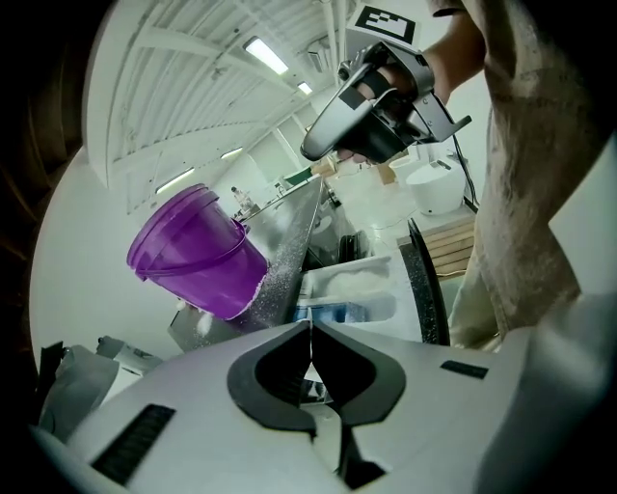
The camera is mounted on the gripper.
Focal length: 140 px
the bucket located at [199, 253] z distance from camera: 14 centimetres
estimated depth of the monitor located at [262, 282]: monitor not found
